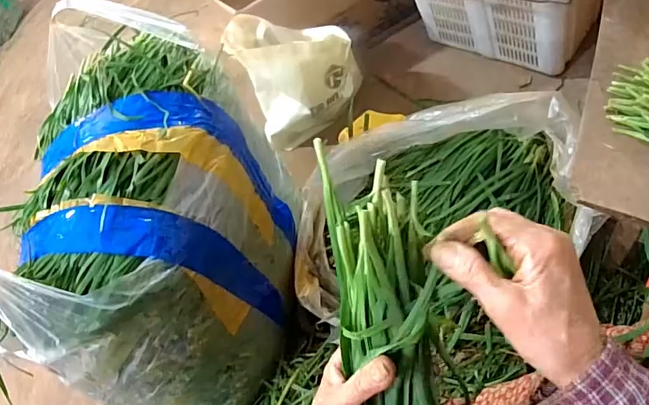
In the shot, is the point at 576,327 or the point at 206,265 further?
the point at 206,265

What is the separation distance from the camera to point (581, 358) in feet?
0.757

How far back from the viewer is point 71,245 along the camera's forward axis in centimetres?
52.8

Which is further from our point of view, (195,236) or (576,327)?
(195,236)

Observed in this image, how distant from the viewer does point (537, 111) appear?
2.134 feet

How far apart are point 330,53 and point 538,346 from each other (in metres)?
0.820

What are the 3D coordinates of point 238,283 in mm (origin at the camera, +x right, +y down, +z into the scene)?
(-119, 110, 653)

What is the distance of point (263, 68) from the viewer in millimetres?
1044

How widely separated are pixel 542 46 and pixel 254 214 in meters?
0.777

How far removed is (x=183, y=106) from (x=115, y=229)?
0.631 ft

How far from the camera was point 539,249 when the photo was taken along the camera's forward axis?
25.6cm

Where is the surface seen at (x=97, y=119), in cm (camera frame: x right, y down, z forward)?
(-30.9, -12.4, 60.6)

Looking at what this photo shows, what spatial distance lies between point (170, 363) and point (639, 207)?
0.608m

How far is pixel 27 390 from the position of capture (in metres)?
1.145

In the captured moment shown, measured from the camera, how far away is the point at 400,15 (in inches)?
50.07

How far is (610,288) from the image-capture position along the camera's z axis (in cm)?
73.7

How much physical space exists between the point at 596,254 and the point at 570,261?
62.3 centimetres

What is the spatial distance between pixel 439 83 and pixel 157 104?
78.9 cm

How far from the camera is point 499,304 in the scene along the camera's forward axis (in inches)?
10.21

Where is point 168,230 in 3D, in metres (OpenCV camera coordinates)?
(-0.181, 0.029, 0.541)
